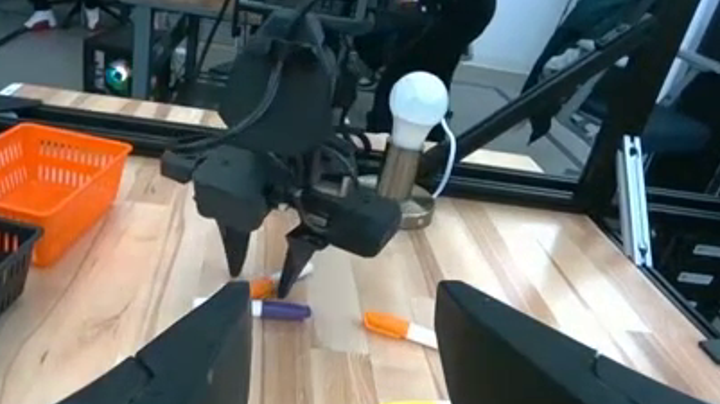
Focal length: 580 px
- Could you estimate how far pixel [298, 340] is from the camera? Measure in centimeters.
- Estimated at 42.3 centimeters.
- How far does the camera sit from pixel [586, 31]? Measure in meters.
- Looks like 2.470 meters.
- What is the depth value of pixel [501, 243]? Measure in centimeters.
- I'd estimate 63.5 centimeters.
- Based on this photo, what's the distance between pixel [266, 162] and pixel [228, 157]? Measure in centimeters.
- It comes to 2.8 centimeters.
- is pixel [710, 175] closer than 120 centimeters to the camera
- No
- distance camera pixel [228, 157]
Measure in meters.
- The camera is 0.391 meters from pixel [228, 157].
